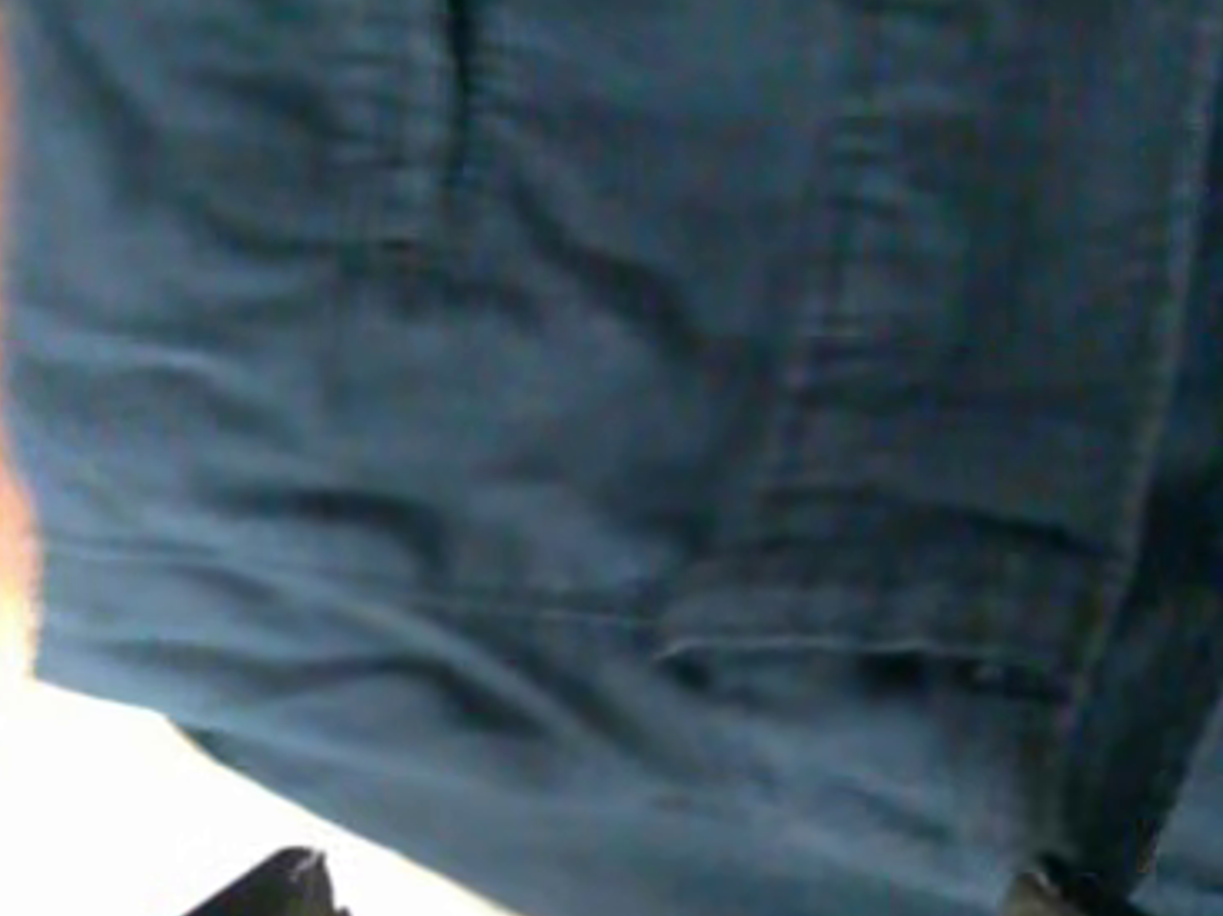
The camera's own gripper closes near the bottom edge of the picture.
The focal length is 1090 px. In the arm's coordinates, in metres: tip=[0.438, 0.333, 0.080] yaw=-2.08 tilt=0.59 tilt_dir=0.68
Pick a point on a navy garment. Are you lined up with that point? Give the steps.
Navy garment: pixel (881, 398)
Spot straight below the gripper: (821, 764)
Error right in the picture ≈ 0.000 m
Error up in the picture ≈ 0.040 m
Picture right, in the arm's axes = (cos(yaw), sin(yaw)) = (cos(-2.08), sin(-2.08)) = (-0.487, -0.873)
Picture up, in the arm's axes = (-sin(yaw), cos(yaw)) = (0.873, -0.487)
Move = error right × picture right + error up × picture up = 0.000 × (-0.487, -0.873) + 0.040 × (0.873, -0.487) = (0.035, -0.019) m
Target = tip + move = (0.438, 0.333) + (0.035, -0.019) = (0.473, 0.314) m
Distance to move = √(0.035² + (-0.019)²) = 0.040 m
Lined up (within 0.02 m)? 0.040 ≥ 0.02, so no
